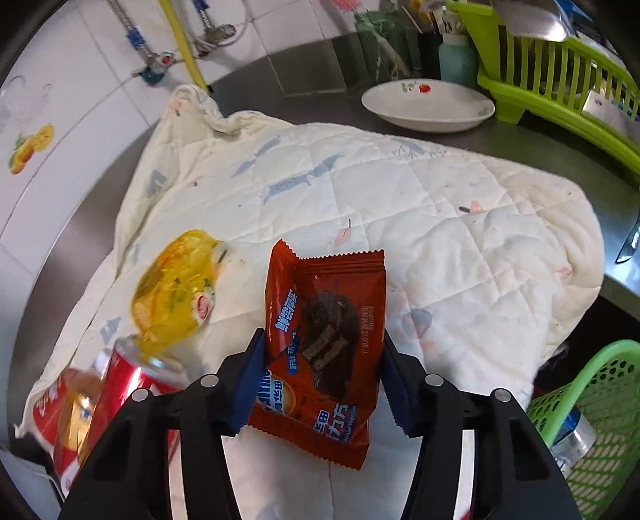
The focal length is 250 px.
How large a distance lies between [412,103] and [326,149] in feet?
0.577

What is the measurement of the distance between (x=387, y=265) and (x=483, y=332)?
3.00 inches

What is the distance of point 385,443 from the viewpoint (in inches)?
4.12

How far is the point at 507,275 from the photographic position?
0.125 meters

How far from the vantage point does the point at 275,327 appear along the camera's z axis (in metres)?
0.110

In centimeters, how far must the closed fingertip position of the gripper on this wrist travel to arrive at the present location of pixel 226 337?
8.0

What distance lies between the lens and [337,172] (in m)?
0.225

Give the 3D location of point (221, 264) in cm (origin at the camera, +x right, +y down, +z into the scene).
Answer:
(-8.7, -0.7, 20.8)

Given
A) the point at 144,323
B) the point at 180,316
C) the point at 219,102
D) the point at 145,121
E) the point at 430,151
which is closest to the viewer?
the point at 144,323

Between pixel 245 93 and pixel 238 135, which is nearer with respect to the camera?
pixel 238 135

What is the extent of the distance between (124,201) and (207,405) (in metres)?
0.362

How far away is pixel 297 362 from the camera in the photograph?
0.112 metres

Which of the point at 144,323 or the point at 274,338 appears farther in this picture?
the point at 144,323

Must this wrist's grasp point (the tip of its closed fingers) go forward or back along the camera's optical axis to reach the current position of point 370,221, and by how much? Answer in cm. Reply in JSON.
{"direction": "forward", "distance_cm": 5.4}

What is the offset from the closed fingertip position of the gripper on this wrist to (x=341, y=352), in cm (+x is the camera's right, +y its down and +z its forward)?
(0.9, 0.0, -2.1)

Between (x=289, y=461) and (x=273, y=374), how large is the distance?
62 millimetres

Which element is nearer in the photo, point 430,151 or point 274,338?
point 274,338

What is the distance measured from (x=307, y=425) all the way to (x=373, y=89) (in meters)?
0.403

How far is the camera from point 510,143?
20.4 centimetres

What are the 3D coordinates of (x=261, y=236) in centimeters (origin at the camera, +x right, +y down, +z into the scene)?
(-5.0, -3.2, 21.0)

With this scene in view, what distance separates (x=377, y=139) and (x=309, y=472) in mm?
302

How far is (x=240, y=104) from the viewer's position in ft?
1.326

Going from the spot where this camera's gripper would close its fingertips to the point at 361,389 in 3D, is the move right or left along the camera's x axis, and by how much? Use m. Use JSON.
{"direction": "right", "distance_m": 0.018}

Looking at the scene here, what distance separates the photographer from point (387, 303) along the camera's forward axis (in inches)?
5.76

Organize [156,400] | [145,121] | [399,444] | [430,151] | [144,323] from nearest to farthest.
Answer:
[156,400], [399,444], [144,323], [430,151], [145,121]

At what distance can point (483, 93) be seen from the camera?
23.4 cm

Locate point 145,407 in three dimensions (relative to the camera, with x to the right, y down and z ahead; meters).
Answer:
(-0.056, 0.044, 0.056)
